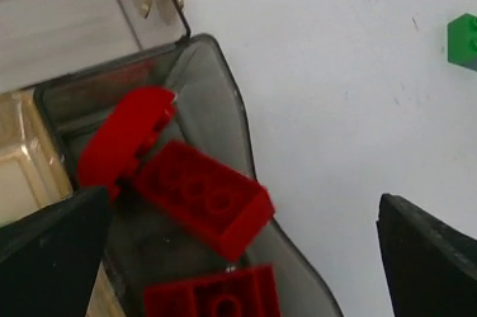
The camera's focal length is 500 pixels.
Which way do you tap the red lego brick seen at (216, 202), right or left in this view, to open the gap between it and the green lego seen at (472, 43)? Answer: left
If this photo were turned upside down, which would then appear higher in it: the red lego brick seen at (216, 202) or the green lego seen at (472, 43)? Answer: the red lego brick
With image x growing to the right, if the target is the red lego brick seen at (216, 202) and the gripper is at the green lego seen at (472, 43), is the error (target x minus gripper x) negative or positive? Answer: negative
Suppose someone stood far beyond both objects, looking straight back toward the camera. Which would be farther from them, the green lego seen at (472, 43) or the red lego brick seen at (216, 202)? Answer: the red lego brick
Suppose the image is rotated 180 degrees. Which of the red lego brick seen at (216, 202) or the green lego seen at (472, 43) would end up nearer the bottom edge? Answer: the green lego
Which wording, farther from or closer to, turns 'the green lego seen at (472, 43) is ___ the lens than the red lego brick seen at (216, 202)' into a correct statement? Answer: farther from
